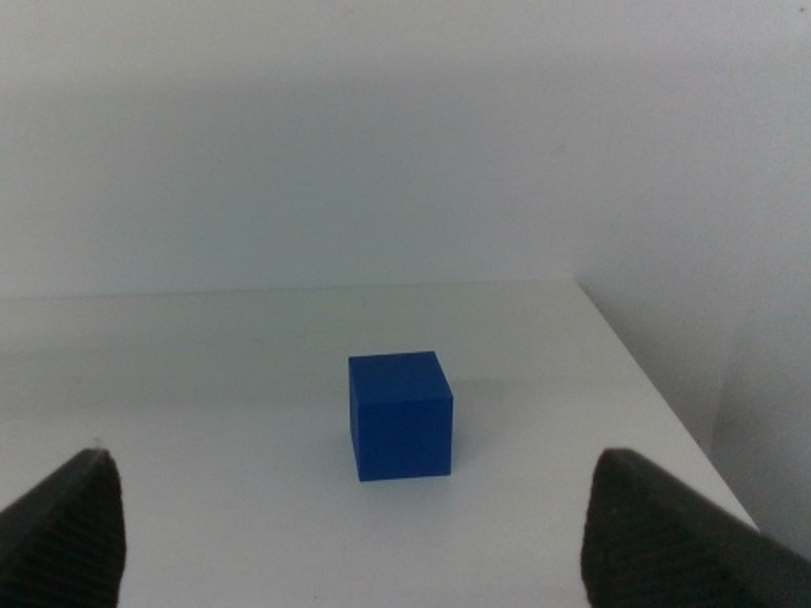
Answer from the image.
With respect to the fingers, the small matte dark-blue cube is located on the right.
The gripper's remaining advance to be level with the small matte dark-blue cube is 0.250 m.
